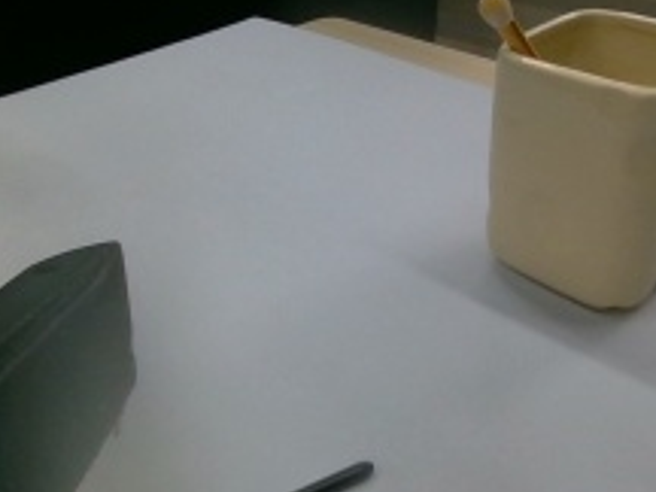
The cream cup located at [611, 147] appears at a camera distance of 0.242 metres.
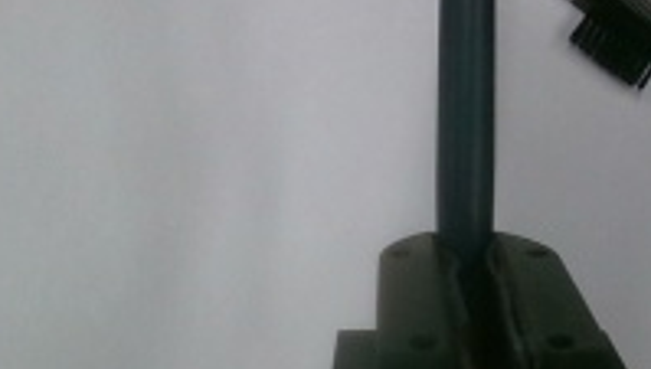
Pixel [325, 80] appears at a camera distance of 0.176 metres.
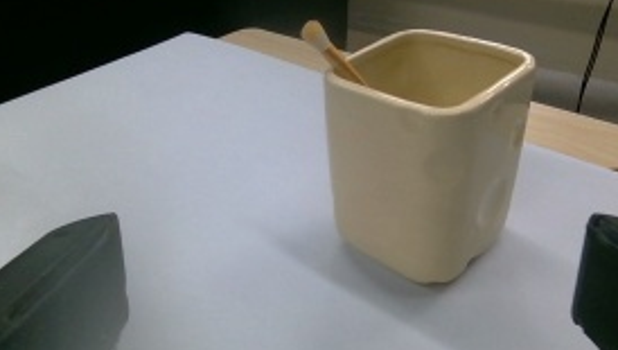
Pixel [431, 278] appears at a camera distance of 0.256 metres.
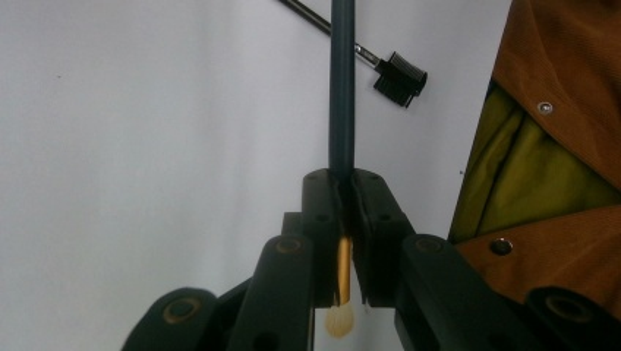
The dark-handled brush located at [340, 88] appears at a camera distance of 0.099 metres.
